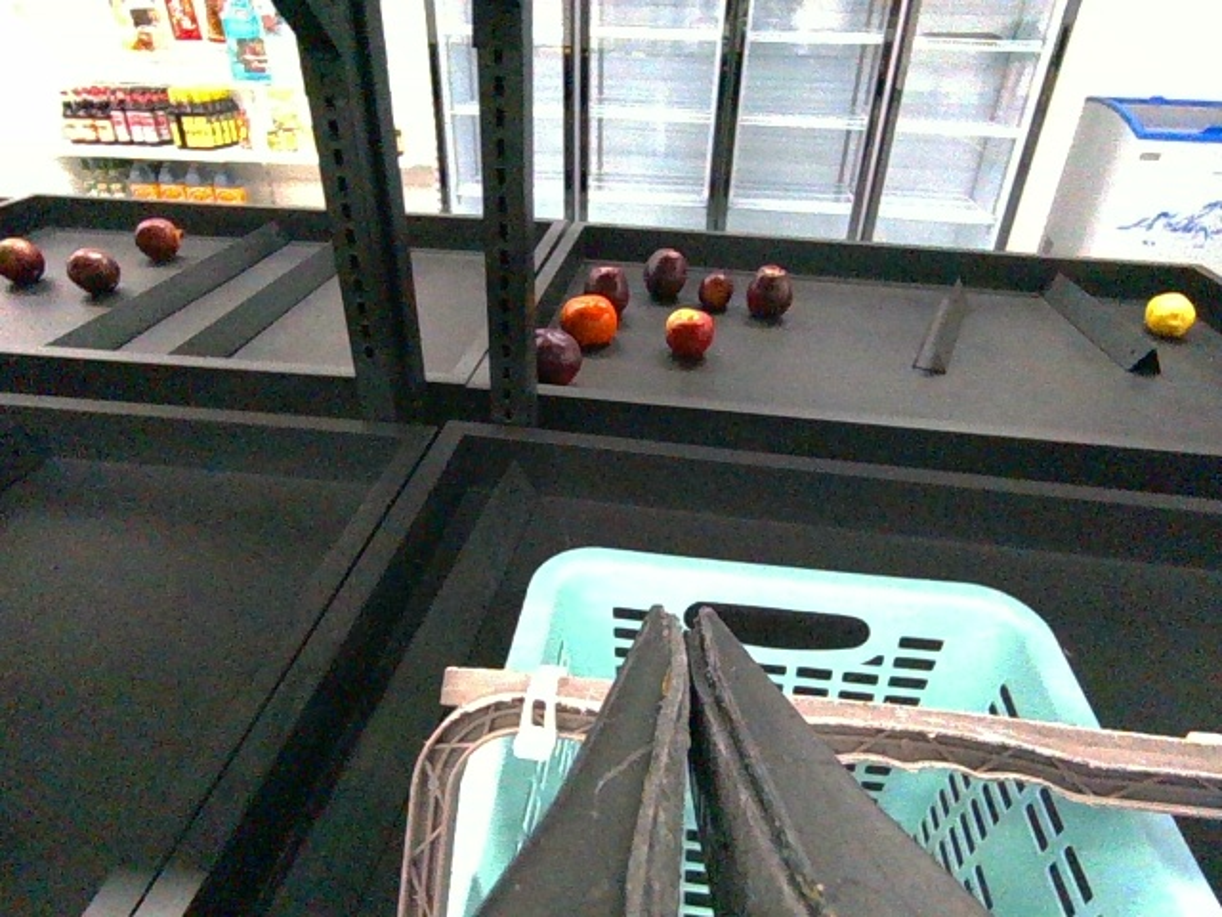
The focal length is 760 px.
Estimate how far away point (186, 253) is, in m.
1.561
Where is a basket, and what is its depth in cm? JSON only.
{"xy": [902, 640], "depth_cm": 44.6}
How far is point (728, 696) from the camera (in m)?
0.078
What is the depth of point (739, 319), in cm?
131.0
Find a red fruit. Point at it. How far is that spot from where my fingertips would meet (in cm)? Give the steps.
Where the fingertips would meet: at (687, 606), depth: about 10.2 cm
Red fruit: at (690, 325), depth: about 113.8 cm
Ahead = object depth - fingertip depth = 113.8 - 10.2 = 103.6 cm
Right of the fingertips: about 10.9 cm
Down from the fingertips: about -23.1 cm
Distance = sqrt(ahead^2 + right^2 + down^2) = sqrt(103.6^2 + 10.9^2 + (-23.1)^2) = 106.7 cm
